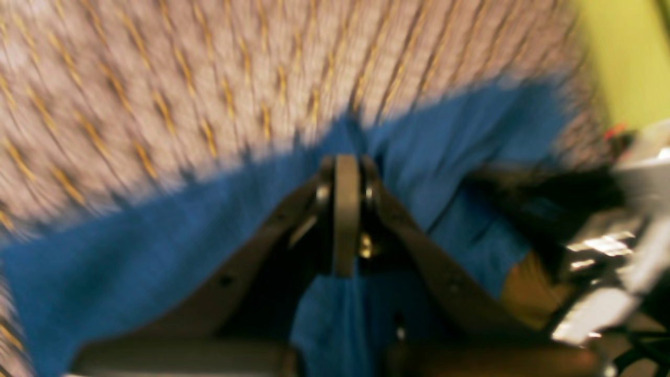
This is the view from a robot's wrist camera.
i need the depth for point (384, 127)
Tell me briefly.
Depth: 219 mm.
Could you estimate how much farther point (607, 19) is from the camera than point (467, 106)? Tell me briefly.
Something like 85 mm.
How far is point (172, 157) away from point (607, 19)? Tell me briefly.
Straight line: 489 mm.
